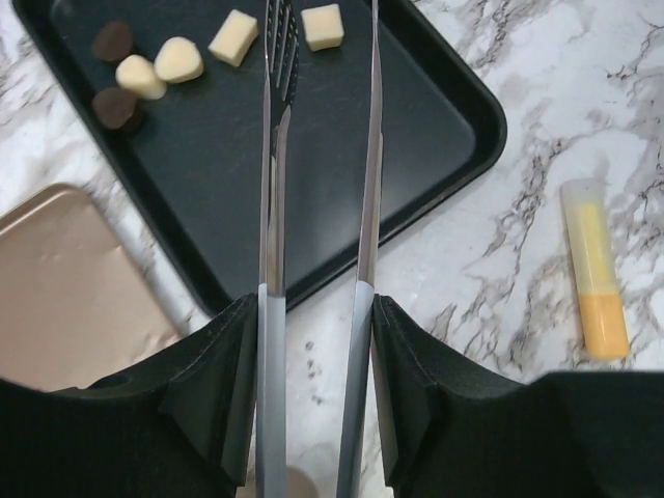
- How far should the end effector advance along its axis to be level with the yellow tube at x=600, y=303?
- Roughly 5.7 cm.
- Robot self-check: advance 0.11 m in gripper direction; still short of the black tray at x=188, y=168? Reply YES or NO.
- YES.
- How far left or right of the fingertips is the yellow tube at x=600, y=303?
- 17.3 cm to the right to line up with the yellow tube at x=600, y=303.
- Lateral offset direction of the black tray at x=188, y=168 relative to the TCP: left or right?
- From what I can see, left.
